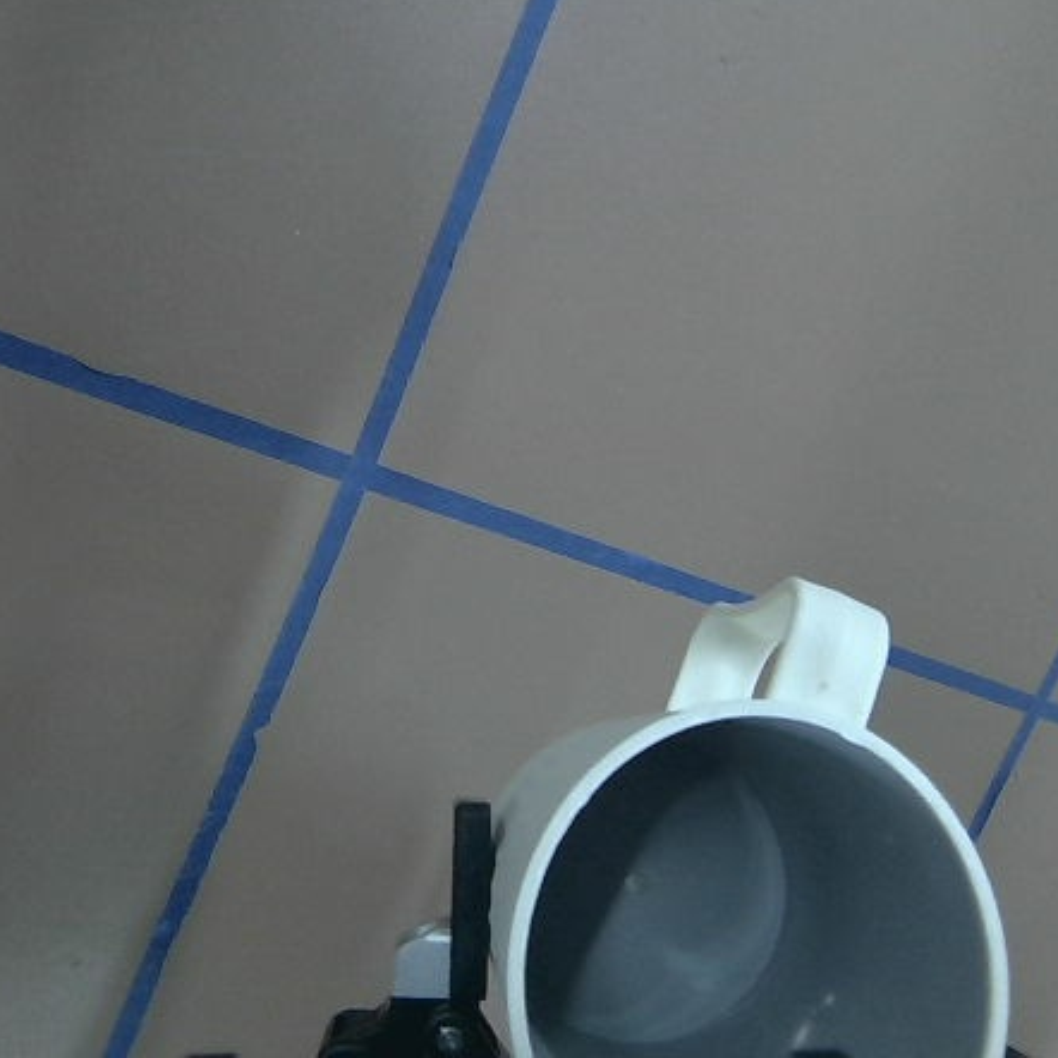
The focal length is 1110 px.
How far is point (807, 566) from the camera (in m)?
0.483
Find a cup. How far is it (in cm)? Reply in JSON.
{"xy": [733, 877], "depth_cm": 22.3}
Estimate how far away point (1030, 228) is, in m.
0.480
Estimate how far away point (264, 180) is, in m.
0.354
